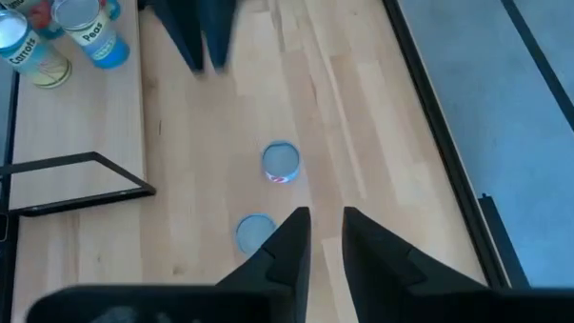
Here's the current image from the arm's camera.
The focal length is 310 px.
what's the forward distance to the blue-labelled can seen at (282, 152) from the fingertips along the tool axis ~39.9 cm.
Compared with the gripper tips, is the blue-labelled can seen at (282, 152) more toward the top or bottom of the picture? Top.
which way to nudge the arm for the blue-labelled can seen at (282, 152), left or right Left.
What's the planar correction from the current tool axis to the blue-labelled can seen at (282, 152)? Left 2.7 cm / down 10.0 cm.
